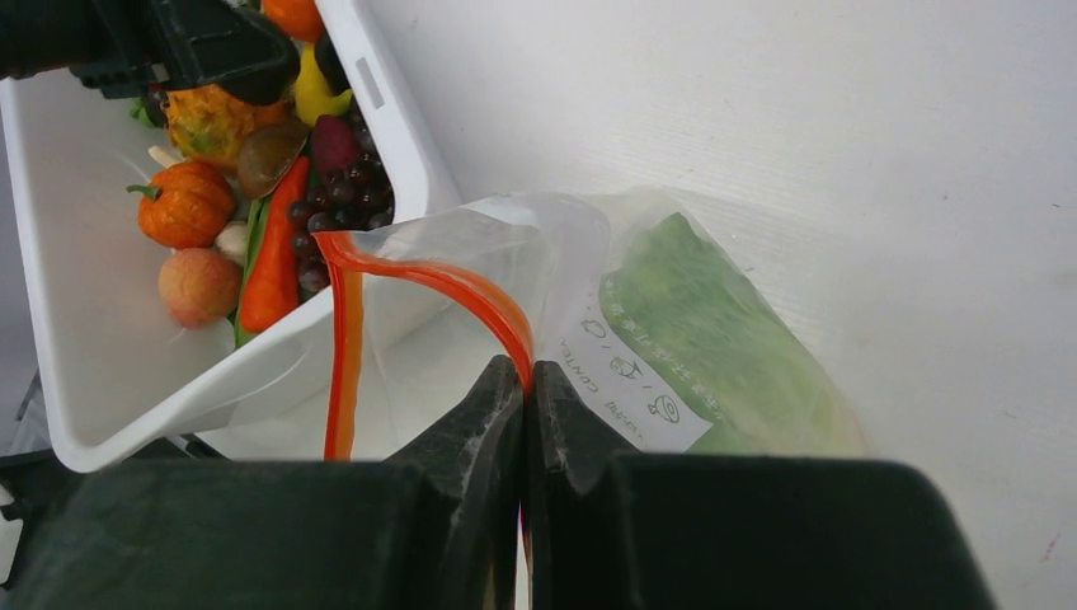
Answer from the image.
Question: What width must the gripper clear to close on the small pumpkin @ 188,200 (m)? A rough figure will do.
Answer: 0.08

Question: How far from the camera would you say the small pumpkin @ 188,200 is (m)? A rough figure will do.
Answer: 0.45

